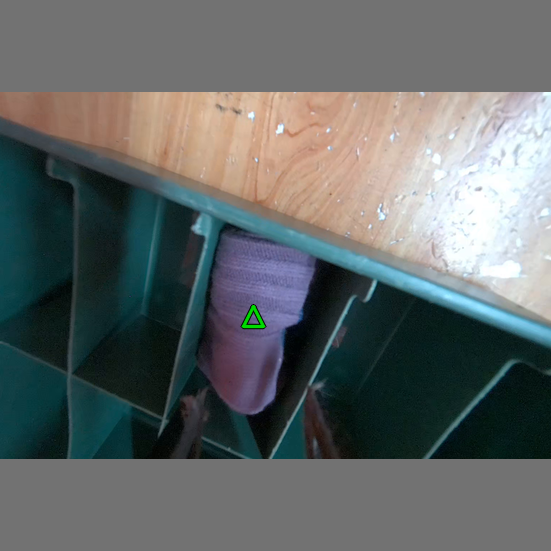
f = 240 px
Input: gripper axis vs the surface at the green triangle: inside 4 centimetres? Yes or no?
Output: yes
